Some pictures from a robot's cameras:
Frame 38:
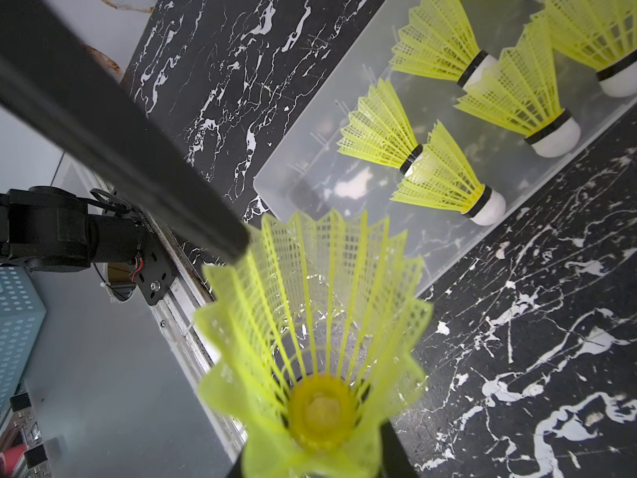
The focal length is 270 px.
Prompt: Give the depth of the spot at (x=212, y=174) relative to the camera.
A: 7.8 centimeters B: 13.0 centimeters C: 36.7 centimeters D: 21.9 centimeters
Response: C

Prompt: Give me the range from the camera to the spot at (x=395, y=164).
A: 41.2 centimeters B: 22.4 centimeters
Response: B

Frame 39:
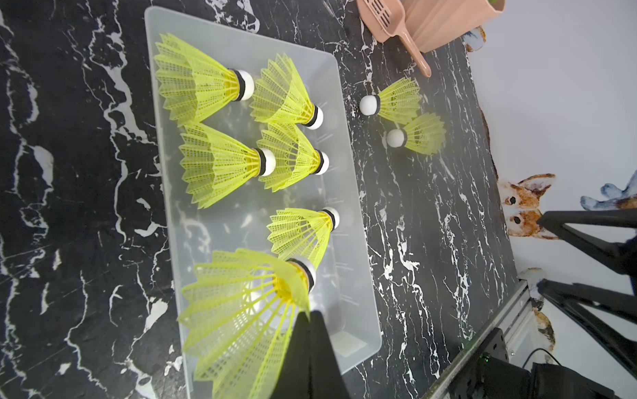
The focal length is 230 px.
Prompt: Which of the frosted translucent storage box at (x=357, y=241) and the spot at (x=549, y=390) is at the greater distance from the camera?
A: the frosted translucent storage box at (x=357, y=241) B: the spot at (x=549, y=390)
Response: B

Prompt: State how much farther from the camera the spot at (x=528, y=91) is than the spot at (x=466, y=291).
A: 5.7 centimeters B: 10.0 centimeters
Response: B

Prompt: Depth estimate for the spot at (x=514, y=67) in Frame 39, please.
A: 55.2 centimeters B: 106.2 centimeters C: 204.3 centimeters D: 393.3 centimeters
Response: A

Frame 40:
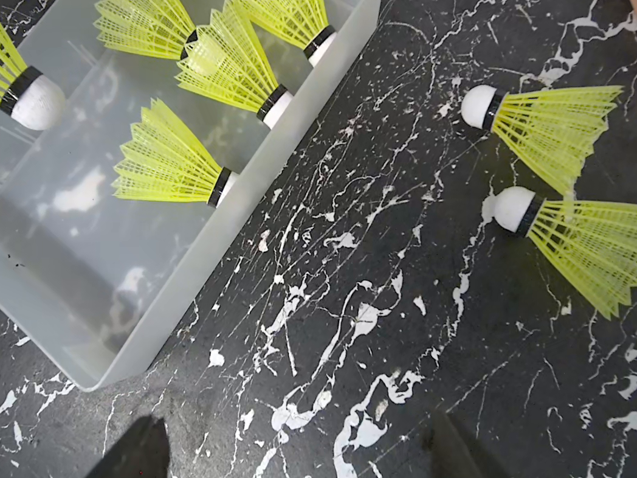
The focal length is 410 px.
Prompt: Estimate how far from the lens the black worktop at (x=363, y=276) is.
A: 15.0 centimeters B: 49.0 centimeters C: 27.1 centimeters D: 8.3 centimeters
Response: C

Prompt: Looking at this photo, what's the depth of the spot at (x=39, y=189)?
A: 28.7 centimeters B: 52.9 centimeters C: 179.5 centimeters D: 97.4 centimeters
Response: A

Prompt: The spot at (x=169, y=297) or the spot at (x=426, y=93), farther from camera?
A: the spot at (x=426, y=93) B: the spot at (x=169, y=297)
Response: A

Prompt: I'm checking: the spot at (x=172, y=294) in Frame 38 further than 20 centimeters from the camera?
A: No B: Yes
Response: B

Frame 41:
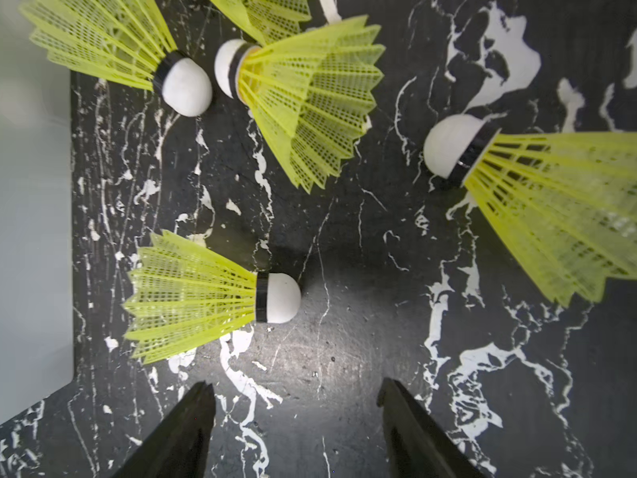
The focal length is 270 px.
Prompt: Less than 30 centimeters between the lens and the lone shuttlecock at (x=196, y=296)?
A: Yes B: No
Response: A

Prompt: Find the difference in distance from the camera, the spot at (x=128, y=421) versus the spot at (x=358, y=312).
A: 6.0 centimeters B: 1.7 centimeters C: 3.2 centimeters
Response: C

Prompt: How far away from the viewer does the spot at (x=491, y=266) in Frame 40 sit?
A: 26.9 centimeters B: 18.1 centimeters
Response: A

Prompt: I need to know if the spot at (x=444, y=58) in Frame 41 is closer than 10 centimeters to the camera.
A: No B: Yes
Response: A

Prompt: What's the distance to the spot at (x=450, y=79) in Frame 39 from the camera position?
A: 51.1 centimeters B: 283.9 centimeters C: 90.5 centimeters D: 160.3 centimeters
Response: A

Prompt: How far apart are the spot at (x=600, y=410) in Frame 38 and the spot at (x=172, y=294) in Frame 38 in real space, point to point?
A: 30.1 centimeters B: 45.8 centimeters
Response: B

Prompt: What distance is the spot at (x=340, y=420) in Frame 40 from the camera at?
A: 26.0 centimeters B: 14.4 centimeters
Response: A

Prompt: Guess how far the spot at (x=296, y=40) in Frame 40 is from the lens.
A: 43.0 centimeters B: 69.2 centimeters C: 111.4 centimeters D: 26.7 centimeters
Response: D

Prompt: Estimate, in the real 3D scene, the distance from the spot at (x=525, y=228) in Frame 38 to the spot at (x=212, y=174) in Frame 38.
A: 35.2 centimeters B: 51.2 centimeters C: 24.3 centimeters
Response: A

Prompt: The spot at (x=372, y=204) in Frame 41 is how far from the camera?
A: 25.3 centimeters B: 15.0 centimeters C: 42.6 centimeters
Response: B

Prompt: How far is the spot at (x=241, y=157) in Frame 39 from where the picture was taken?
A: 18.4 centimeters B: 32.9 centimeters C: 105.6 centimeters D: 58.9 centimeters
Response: A

